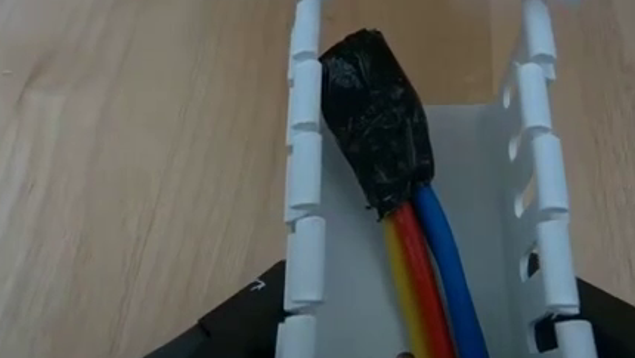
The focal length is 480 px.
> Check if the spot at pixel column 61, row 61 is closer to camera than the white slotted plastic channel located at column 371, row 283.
nope
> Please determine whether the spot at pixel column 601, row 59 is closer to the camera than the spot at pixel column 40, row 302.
nope
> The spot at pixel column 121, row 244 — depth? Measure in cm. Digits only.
11.8
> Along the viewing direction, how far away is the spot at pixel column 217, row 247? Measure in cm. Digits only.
11.7
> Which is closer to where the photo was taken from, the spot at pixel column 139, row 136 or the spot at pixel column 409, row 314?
spot at pixel column 409, row 314
